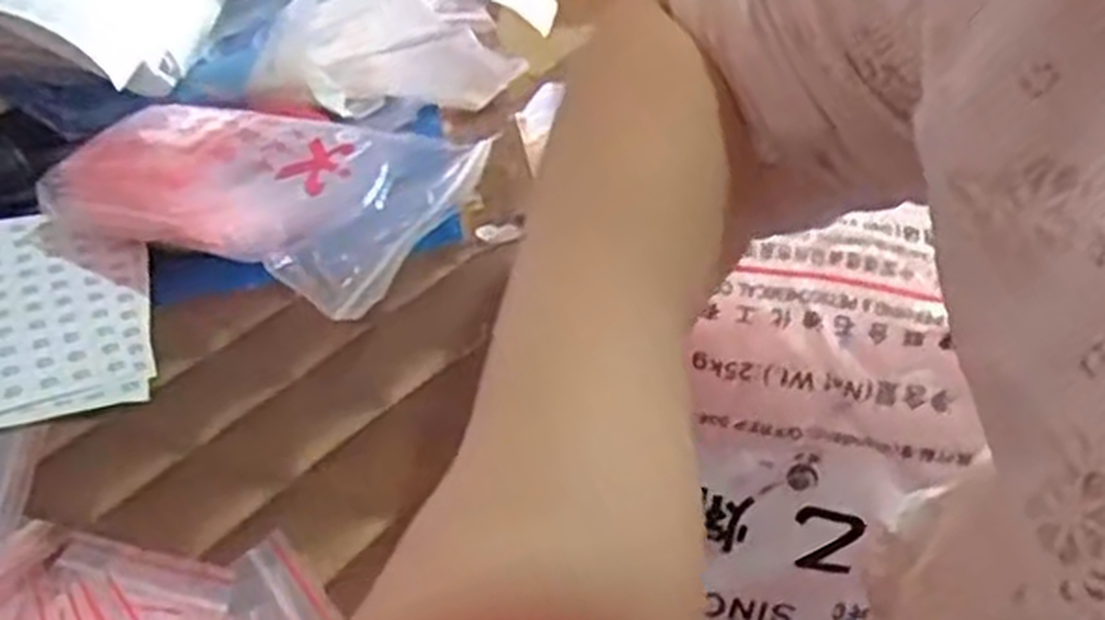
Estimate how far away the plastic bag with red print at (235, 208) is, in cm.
44.3
